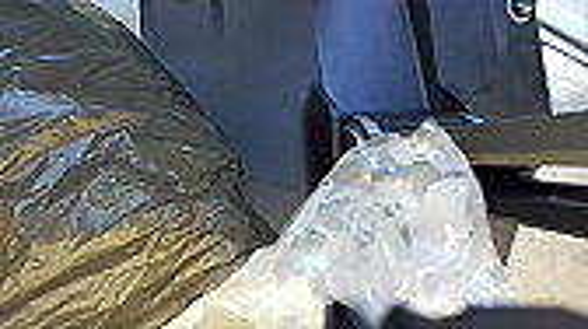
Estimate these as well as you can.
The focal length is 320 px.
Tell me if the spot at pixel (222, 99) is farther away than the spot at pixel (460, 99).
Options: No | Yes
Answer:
No
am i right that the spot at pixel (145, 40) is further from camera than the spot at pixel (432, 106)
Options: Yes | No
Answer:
No
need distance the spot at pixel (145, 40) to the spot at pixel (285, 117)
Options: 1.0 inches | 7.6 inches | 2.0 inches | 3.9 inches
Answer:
7.6 inches
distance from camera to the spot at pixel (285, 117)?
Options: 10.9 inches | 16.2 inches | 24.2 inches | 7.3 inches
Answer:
16.2 inches
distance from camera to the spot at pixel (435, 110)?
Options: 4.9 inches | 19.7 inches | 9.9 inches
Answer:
19.7 inches
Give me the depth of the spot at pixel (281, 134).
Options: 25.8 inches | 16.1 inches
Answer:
16.1 inches
